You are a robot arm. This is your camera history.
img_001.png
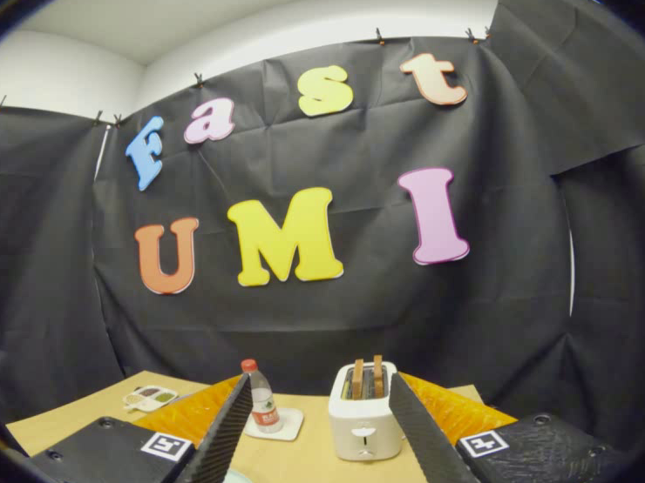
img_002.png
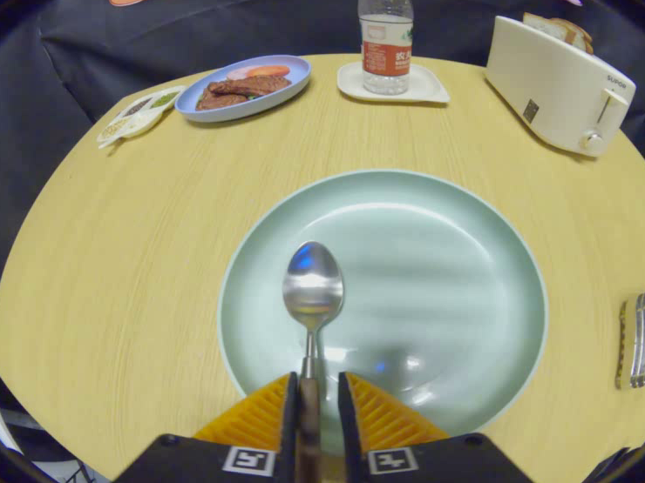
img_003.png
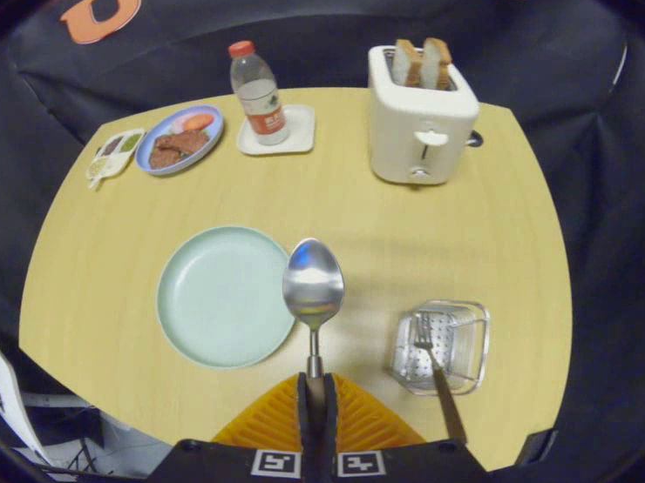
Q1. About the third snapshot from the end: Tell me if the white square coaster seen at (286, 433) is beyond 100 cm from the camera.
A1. no

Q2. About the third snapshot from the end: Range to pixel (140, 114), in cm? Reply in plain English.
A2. Pixel (140, 114) appears at a camera distance of 109.7 cm.

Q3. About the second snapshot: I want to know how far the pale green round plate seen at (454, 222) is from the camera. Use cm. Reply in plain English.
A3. The pale green round plate seen at (454, 222) has a depth from the camera of 18.8 cm.

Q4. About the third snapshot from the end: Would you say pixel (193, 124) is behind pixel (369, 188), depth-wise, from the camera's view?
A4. yes

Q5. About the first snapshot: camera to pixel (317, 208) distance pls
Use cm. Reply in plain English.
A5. The z-distance from the camera to pixel (317, 208) is 83.8 cm.

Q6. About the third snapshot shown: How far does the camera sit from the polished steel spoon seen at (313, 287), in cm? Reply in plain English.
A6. The distance from the camera to the polished steel spoon seen at (313, 287) is 14.8 cm.

